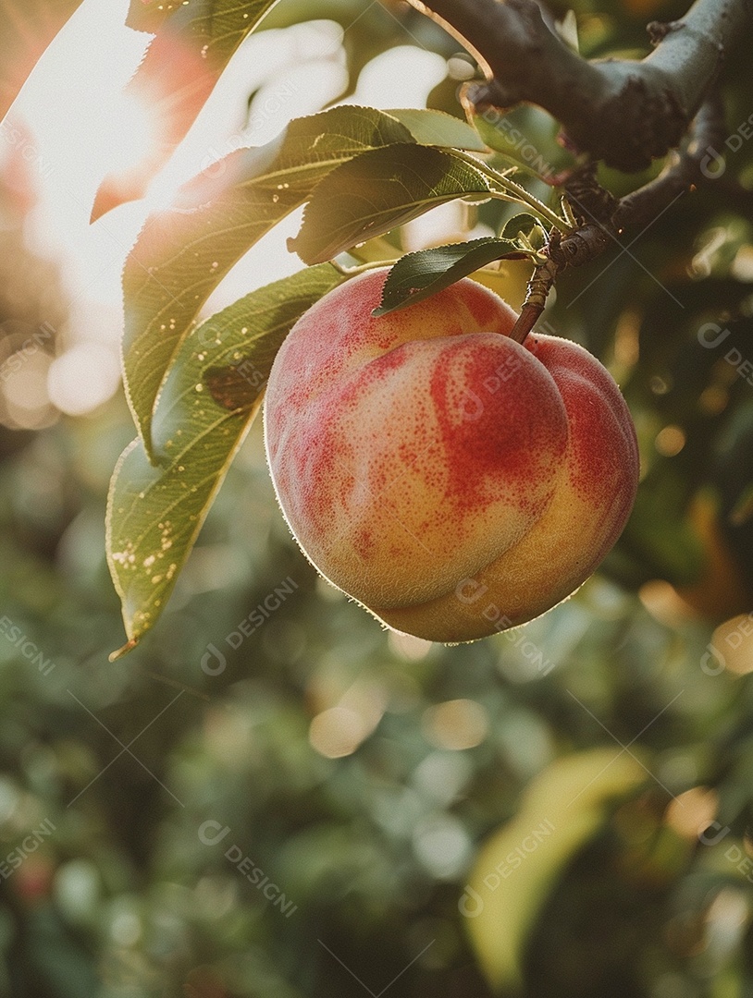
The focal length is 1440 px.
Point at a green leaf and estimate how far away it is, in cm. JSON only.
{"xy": [197, 441], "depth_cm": 32.6}
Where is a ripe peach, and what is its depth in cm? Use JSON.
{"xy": [444, 458], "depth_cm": 27.0}
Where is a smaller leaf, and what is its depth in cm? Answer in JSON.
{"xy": [379, 196], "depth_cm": 28.3}
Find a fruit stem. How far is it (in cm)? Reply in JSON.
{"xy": [535, 298], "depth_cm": 28.0}
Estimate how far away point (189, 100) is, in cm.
27.2
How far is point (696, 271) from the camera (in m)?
0.432
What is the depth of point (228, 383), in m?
0.324
